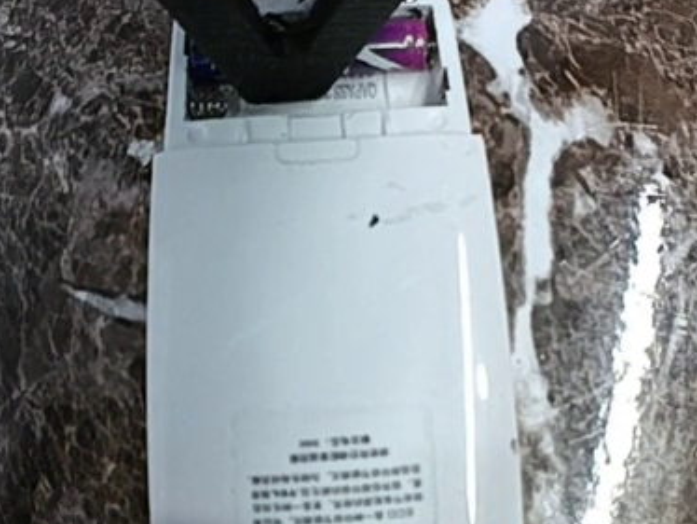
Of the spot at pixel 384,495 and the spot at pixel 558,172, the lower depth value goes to the spot at pixel 384,495.
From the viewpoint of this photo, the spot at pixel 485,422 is 0.088 meters away.
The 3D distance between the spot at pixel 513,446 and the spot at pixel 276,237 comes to 0.047 meters.
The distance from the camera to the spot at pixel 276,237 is 0.096 meters.
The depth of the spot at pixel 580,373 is 0.106 meters.
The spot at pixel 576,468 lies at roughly 0.102 meters from the camera.
